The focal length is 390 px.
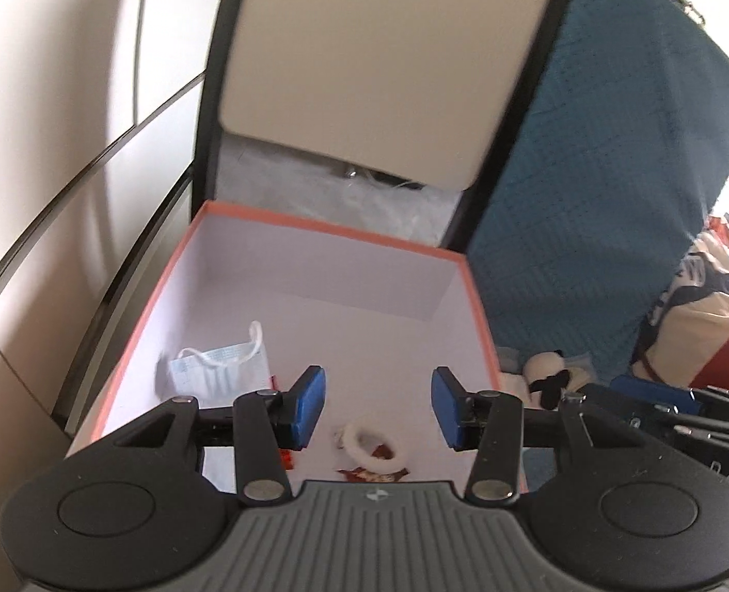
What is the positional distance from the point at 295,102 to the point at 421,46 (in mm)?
144

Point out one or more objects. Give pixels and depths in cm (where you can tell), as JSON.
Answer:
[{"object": "white fluffy ring", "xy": [375, 449]}, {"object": "orange-rimmed box", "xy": [329, 230], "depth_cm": 42.3}, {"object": "pale blue face mask", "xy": [220, 369], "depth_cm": 34.1}, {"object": "panda plush", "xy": [548, 374], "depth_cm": 44.7}]

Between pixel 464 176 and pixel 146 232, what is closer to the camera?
pixel 464 176

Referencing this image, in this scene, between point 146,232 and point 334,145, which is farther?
point 146,232

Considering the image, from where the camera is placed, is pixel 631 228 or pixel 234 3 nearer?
pixel 234 3

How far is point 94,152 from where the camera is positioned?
1.217 ft

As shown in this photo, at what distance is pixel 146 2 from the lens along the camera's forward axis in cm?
32.9

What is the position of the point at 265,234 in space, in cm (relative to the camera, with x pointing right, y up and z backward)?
(-11.1, 6.9, -41.7)

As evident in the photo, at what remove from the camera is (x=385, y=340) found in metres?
0.47

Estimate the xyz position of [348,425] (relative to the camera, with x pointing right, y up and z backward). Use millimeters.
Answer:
(-16, -124, -358)

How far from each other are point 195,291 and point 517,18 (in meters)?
0.46

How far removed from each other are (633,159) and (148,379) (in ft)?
1.84

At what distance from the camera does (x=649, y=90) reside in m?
0.30

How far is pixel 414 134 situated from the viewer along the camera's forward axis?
1.254 ft

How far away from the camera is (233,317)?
436mm

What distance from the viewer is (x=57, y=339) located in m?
0.37

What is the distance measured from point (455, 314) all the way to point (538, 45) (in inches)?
12.30

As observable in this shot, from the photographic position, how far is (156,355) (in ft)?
1.03
